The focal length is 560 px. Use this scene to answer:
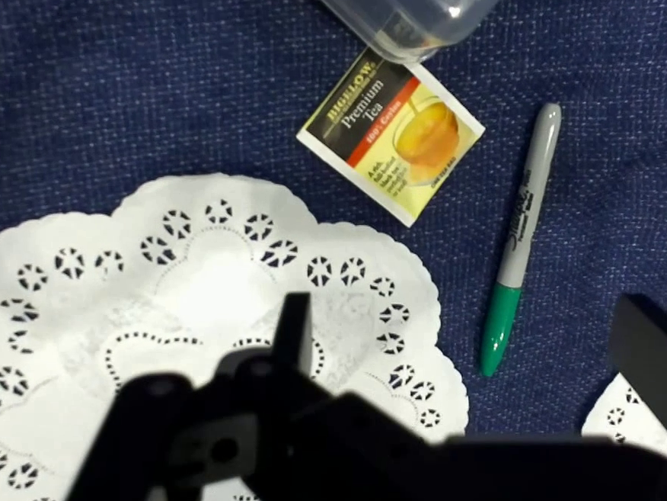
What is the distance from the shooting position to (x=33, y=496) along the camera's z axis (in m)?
0.27

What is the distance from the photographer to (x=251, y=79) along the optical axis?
0.22 metres

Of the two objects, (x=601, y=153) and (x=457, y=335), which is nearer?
(x=601, y=153)

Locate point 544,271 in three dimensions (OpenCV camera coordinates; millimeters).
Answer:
(102, 10, 268)

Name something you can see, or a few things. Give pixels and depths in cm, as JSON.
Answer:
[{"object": "Sharpie pen", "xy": [523, 229], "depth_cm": 24.9}]

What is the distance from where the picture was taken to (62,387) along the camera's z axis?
0.831 feet

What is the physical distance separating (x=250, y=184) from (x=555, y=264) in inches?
5.90

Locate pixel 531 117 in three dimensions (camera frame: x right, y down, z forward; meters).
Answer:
(0.088, -0.059, 0.245)

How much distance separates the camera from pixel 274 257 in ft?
0.81

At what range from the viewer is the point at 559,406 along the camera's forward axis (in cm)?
29.7

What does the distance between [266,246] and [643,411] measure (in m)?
0.23

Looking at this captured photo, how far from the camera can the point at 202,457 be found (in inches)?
4.47

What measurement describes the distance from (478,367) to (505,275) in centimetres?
5.4

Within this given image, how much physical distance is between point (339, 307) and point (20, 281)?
0.438ft

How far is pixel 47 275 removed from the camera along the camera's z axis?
235 millimetres

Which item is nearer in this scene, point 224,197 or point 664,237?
point 224,197

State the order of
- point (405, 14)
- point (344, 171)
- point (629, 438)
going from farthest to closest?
point (629, 438)
point (344, 171)
point (405, 14)

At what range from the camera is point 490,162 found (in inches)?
9.81
